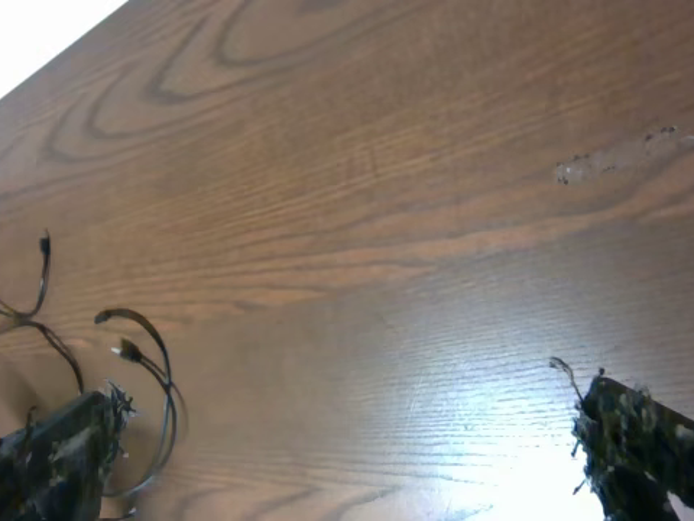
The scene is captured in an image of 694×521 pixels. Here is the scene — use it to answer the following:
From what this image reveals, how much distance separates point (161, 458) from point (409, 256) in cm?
39.0

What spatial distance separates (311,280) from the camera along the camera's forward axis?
0.423m

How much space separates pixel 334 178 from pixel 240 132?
0.359 feet

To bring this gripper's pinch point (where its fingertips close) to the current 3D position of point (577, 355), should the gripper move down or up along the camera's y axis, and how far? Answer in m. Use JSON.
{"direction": "down", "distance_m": 0.032}

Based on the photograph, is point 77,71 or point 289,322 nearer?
point 289,322

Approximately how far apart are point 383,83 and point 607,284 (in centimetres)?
22.1

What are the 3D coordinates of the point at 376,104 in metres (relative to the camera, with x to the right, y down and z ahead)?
(0.024, -0.125, 0.378)

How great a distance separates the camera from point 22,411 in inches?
26.10

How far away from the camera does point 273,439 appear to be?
1.517ft

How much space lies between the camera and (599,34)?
307 mm

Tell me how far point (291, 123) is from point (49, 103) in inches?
13.90

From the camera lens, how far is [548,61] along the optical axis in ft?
1.054

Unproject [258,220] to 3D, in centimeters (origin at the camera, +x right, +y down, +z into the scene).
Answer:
(-8.4, -3.8, 44.2)

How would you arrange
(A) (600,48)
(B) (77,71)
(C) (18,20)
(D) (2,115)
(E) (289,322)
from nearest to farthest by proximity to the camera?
(A) (600,48), (E) (289,322), (C) (18,20), (B) (77,71), (D) (2,115)

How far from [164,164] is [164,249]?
3.57 inches

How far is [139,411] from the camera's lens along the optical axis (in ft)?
1.797

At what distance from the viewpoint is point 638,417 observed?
0.078m

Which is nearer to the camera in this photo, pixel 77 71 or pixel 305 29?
pixel 305 29

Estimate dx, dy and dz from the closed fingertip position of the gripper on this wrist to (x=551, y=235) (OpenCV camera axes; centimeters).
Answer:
(14.6, -5.2, 23.8)

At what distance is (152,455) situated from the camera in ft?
1.791

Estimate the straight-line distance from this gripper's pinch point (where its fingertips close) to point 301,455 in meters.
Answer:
0.389

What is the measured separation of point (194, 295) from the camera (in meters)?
0.488

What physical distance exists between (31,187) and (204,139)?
302 mm

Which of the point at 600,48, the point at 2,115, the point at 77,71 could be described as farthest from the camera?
the point at 2,115

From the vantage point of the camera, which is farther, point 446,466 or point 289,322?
point 289,322

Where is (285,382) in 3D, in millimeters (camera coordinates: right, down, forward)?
(-59, 117, 448)

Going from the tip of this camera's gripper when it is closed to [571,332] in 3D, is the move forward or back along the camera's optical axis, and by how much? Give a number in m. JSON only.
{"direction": "forward", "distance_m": 0.239}
